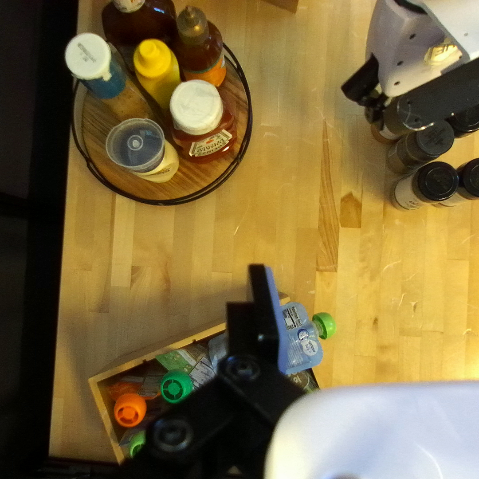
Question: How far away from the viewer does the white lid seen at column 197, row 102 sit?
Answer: around 0.469 metres

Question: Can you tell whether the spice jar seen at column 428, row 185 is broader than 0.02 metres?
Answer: yes

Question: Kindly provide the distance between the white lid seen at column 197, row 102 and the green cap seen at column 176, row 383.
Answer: around 0.289 metres

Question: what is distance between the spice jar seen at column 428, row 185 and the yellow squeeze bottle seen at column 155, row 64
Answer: around 0.324 metres

